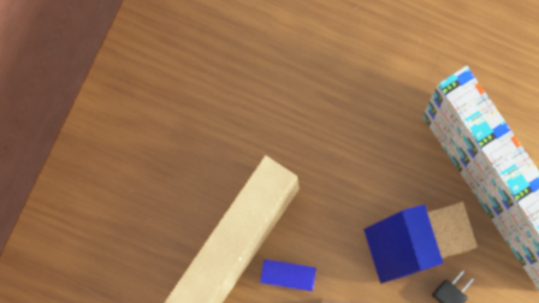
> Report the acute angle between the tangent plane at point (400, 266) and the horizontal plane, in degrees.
68
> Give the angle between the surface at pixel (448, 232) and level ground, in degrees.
0
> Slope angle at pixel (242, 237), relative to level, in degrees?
0
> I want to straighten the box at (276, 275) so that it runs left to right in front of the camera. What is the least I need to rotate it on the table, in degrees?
10
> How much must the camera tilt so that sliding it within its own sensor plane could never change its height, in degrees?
9
